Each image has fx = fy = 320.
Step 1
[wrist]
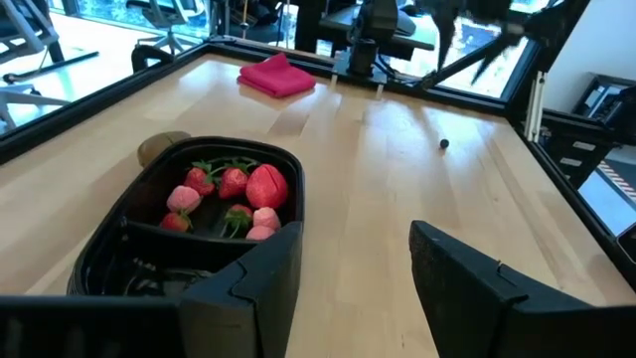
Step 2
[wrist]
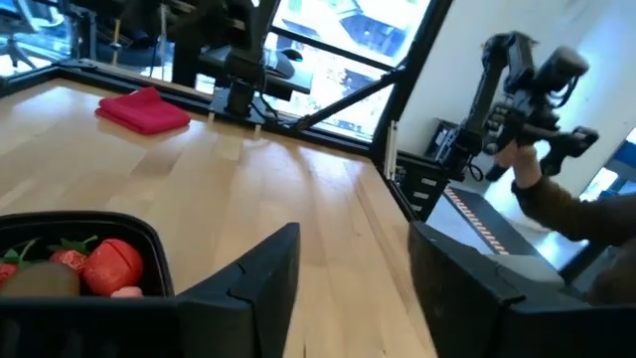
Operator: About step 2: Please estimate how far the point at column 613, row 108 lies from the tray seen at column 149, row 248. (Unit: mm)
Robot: 3426 millimetres
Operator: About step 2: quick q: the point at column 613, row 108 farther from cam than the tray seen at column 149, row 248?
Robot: yep
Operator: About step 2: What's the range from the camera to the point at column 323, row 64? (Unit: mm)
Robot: 3174 millimetres
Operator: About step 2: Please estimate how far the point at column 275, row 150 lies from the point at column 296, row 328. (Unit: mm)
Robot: 432 millimetres
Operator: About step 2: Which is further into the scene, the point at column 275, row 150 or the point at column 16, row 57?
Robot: the point at column 16, row 57
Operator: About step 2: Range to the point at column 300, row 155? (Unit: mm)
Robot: 716 millimetres
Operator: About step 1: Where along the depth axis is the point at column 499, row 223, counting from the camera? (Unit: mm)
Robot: 416 millimetres
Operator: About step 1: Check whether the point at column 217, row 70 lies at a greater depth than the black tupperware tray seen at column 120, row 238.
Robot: yep
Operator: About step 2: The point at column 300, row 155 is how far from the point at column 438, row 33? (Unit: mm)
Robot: 399 millimetres
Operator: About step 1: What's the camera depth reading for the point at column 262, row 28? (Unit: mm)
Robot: 2483 millimetres
